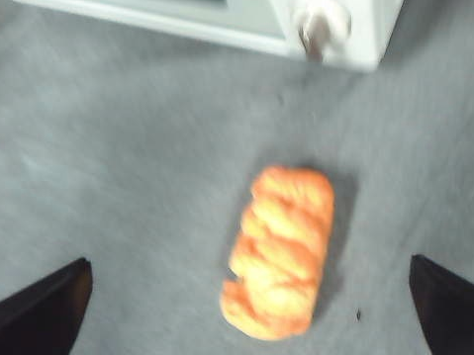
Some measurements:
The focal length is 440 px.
### For this frame, decide whether the end effector is aligned with the bread to within 5.1 cm. Reply YES or NO.
NO

### How far in the gripper's pointing direction does the bread lie beyond the fingertips? No need to be exact.
13 cm

